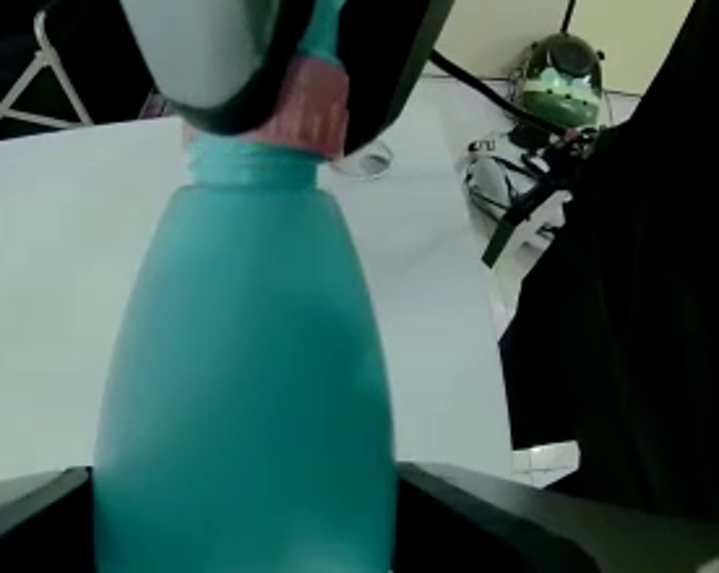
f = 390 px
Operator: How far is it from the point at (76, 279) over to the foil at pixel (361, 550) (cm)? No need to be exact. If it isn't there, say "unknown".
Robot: unknown
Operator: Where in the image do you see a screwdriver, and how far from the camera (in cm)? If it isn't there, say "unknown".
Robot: unknown
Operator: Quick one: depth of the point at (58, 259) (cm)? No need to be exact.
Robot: About 30 centimetres.
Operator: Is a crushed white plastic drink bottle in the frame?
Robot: No.
